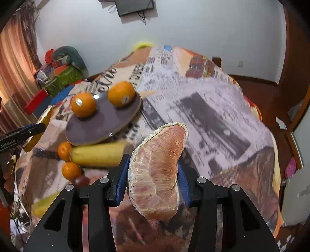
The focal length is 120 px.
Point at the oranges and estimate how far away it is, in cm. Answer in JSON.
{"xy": [121, 94], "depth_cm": 23.7}
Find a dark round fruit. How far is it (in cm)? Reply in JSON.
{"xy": [81, 181], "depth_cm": 14.3}
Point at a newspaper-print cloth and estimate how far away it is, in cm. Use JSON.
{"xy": [203, 108], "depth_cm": 22.9}
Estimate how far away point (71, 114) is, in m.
0.29
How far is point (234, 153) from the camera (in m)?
0.16
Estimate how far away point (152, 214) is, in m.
0.08
